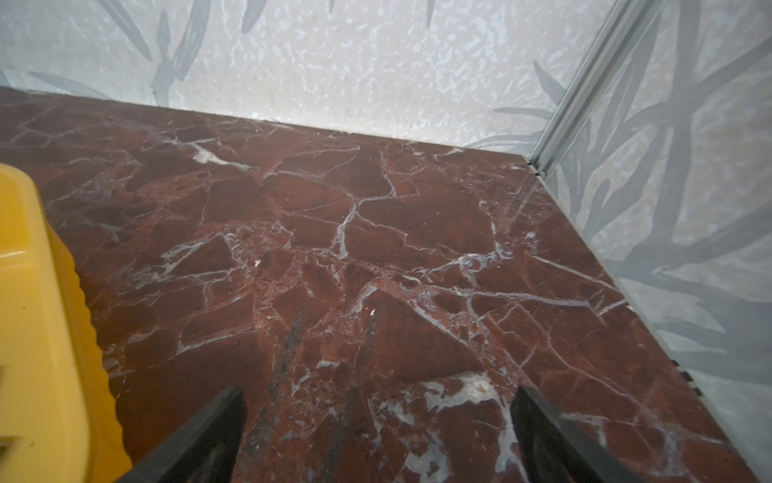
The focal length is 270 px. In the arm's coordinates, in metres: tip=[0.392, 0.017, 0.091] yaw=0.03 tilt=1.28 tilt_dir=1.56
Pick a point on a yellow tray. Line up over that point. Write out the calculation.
Yellow tray: at (60, 428)
Where the gripper would land: (354, 455)
Gap right in the picture ≈ -0.104 m
Gap up in the picture ≈ -0.007 m (as if seen from straight overhead; perspective puts the point's pixel above the landing spot)
Picture right, in the arm's axes = (cos(yaw), sin(yaw)) = (cos(0.03), sin(0.03)) = (1.000, 0.030)
Picture up, in the arm's axes = (-sin(yaw), cos(yaw)) = (-0.030, 1.000)
Move = gap right * picture right + gap up * picture up = -0.104 * (1.000, 0.030) + (-0.007) * (-0.030, 1.000) = (-0.104, -0.010) m
Target = tip + move = (0.392, 0.017) + (-0.104, -0.010) = (0.288, 0.007) m
Distance to move = sqrt((-0.104)^2 + (-0.010)^2) = 0.104 m
Lined up to begin with (within 0.02 m)? 0.104 >= 0.02, so no
